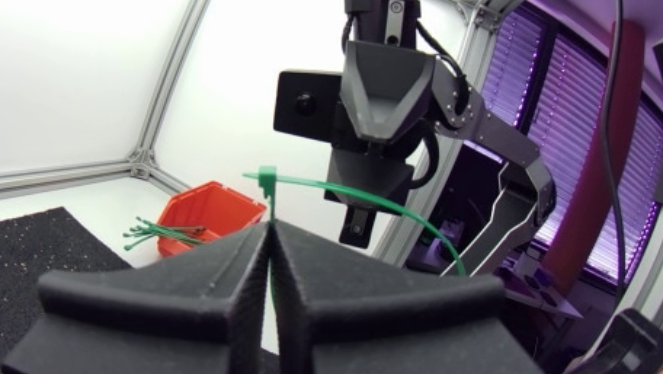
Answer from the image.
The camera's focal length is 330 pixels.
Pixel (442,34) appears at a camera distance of 73 centimetres.
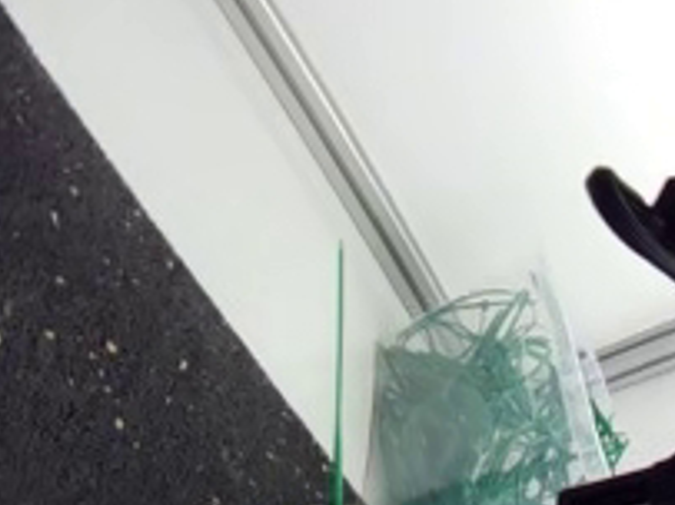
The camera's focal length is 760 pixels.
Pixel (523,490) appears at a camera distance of 49 centimetres.
